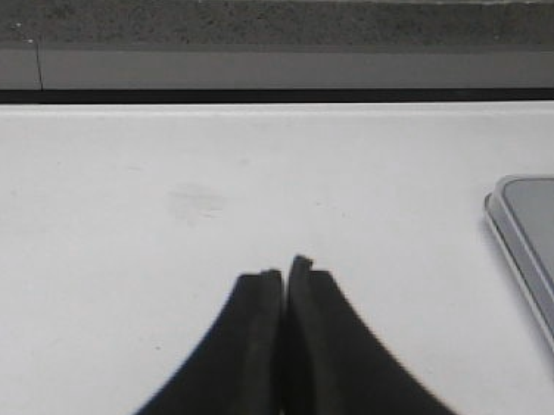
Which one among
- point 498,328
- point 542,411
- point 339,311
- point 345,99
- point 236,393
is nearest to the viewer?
point 236,393

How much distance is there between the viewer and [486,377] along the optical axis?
1.301ft

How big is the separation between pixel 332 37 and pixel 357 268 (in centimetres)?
19.5

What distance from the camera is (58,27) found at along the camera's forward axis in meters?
0.518

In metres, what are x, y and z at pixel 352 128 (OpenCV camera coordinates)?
(0.060, -0.063, 0.572)

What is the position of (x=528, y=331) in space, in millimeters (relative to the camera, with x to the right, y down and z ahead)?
(144, 71, 425)

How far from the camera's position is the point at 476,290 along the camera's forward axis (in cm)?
44.6

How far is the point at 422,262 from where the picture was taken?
462 millimetres

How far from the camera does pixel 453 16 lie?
551mm

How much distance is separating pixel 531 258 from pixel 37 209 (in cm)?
30.5

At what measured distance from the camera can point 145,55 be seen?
21.63 inches

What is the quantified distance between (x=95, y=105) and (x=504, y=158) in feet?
1.052

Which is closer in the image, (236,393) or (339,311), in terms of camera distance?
(236,393)

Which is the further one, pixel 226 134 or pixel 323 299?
pixel 226 134

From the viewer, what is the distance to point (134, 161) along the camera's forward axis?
0.516m

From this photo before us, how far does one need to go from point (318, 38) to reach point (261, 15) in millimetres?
49

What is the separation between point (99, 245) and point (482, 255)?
0.242 meters

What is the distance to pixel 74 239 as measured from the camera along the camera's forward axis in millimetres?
451

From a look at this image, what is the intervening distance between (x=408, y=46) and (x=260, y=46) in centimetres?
12.0

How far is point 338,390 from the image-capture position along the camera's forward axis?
0.079m

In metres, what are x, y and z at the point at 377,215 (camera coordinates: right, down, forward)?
(0.068, 0.005, 0.493)

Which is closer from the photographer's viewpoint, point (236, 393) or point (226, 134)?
point (236, 393)

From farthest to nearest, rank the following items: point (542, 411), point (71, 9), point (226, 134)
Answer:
point (226, 134) → point (71, 9) → point (542, 411)
